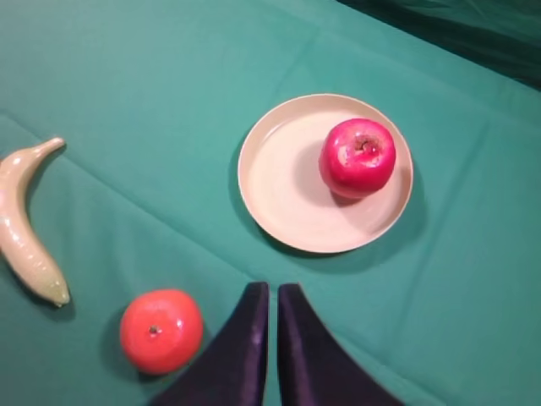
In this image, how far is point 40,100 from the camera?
53.0 centimetres

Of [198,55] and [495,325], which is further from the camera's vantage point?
[198,55]

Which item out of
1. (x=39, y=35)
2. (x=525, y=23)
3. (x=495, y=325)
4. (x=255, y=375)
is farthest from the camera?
(x=39, y=35)

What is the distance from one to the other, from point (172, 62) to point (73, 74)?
129 millimetres

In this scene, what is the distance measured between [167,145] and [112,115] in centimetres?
8.3

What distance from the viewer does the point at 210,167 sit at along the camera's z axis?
18.92 inches

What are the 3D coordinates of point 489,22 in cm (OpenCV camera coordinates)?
(25.3, -20.0, 48.3)

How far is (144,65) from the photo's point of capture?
53.5cm

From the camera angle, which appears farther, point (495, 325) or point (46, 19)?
point (46, 19)

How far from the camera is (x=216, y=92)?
1.683 ft

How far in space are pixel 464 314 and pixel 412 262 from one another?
0.217 ft

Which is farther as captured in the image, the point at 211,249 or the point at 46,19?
the point at 46,19

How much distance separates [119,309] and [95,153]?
0.615 ft

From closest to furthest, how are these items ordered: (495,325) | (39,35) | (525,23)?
(495,325)
(525,23)
(39,35)

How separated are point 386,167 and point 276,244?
5.47 inches

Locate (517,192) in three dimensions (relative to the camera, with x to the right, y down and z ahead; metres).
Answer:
(0.261, -0.004, 0.443)

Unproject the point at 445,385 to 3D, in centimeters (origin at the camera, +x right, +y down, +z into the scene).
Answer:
(16.2, 17.5, 38.9)

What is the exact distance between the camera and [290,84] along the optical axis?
50.9cm

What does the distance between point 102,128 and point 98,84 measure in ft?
0.215

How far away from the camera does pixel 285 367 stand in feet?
0.305

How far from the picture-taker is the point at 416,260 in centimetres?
42.8

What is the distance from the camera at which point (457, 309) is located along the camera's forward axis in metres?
0.410

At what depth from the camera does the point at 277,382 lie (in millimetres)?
400
